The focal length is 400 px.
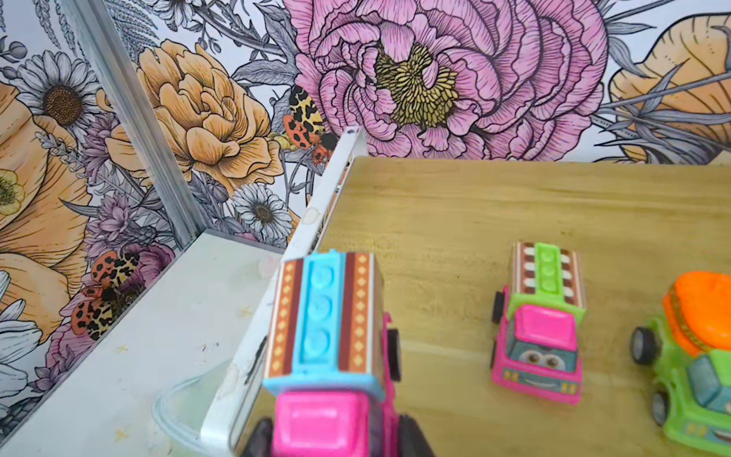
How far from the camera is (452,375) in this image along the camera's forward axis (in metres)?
0.171

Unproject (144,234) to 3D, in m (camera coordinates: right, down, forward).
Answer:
(-0.418, 0.011, 0.725)

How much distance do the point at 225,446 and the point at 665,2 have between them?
413 mm

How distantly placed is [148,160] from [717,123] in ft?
2.536

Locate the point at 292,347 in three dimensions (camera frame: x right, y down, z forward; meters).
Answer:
(-0.016, 0.024, 0.088)

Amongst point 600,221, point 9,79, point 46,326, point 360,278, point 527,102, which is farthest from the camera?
point 46,326

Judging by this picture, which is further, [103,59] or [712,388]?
[103,59]

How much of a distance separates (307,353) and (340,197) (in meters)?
0.180

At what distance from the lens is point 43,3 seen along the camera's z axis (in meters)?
0.505

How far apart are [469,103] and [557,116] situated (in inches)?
3.41

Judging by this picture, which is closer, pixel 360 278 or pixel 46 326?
pixel 360 278

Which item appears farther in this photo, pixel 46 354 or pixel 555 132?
pixel 46 354

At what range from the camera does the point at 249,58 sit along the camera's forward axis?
0.516m

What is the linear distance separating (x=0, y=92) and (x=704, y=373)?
2.330 feet

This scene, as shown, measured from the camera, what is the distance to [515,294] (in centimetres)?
15.6

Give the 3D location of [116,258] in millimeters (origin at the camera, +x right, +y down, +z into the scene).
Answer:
(-444, 49, 683)

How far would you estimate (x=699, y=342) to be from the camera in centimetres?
14.0

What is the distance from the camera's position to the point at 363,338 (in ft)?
0.286

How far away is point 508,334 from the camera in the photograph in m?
0.158

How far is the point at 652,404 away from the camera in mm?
153

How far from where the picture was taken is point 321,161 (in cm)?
58.0

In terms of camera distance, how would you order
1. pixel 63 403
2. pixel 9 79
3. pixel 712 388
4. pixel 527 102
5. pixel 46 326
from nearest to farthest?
pixel 712 388
pixel 527 102
pixel 9 79
pixel 63 403
pixel 46 326

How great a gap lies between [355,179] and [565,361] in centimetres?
16.7
